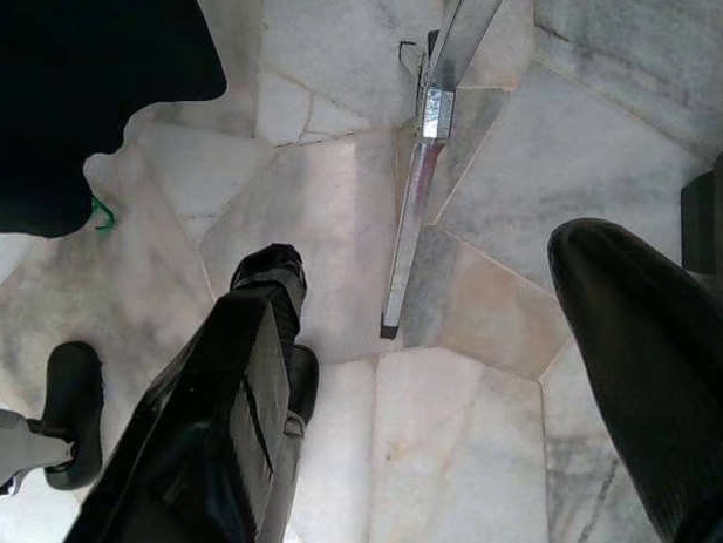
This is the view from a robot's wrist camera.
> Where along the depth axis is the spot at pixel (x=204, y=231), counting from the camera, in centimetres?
63.2
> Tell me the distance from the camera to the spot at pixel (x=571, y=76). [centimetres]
65.6
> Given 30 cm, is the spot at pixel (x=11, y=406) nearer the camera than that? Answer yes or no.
no
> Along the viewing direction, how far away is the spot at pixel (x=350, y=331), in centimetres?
63.8
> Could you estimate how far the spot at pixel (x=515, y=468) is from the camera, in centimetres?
64.7
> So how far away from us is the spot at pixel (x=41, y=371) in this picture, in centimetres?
62.2
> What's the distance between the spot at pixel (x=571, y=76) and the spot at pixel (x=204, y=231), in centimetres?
55.1
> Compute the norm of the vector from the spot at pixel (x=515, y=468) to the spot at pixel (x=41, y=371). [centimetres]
64.6
